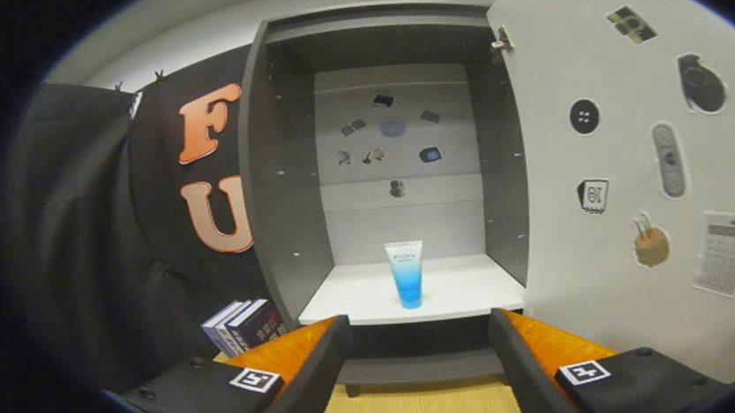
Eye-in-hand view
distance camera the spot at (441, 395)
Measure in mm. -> It's 458 millimeters away.
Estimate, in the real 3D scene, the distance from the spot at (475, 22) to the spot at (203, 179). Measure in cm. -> I get 87.1 centimeters.
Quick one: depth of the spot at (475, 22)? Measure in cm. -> 35.3 centimeters from the camera.
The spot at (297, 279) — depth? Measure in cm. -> I'd say 44.7 centimeters.
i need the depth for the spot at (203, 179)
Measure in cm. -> 82.8 centimeters.
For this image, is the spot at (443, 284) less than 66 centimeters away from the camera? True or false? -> true
